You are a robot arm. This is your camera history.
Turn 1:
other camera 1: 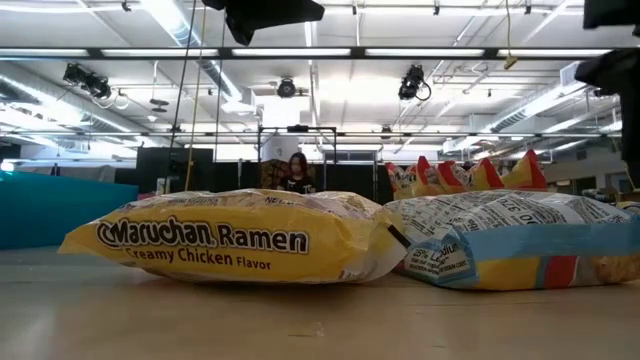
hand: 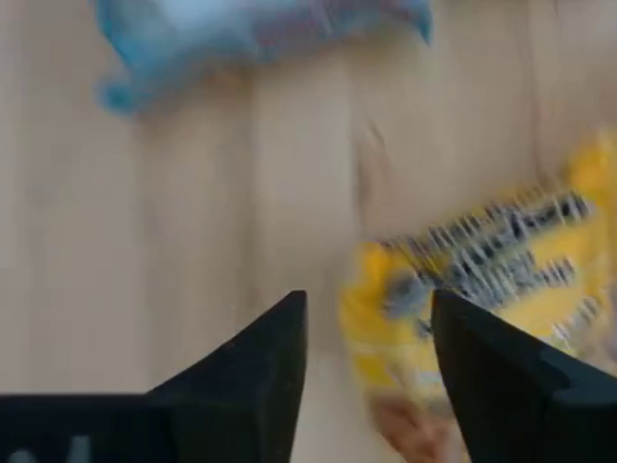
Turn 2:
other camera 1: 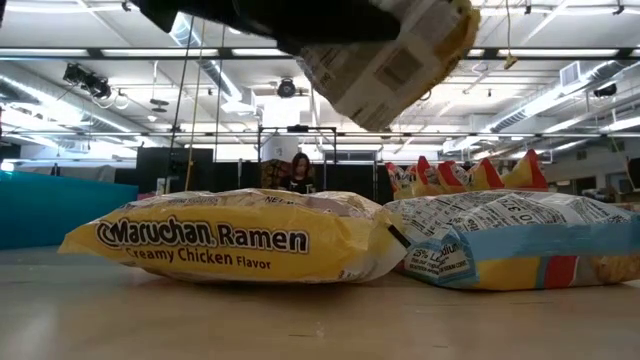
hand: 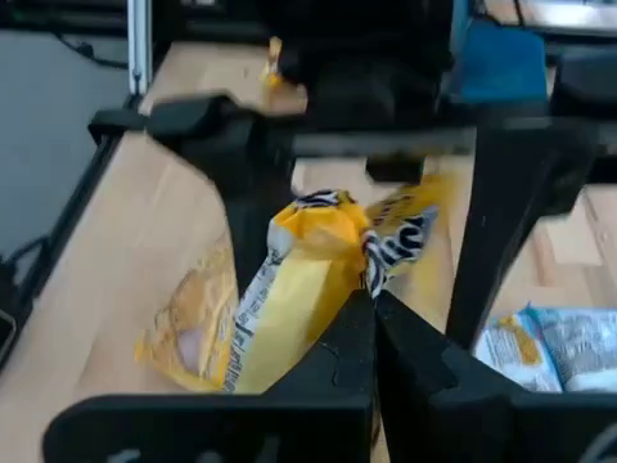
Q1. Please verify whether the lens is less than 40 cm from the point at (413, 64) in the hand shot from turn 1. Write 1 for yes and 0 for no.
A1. 1

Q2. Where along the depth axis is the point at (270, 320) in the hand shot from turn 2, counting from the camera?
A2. 11 cm

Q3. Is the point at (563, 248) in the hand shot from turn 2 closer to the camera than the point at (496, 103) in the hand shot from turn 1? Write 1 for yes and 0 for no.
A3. 0

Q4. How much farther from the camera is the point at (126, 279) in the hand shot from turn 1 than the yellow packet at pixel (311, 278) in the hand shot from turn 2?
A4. 6 cm

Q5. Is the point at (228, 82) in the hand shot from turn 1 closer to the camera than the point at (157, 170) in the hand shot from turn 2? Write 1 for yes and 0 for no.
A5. 1

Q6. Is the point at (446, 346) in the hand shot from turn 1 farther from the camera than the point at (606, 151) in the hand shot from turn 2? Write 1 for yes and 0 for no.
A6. 0

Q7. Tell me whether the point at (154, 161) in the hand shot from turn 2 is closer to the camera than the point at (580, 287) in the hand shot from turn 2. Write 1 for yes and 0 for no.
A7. 0

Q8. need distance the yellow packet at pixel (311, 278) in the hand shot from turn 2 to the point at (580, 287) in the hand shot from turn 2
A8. 32 cm

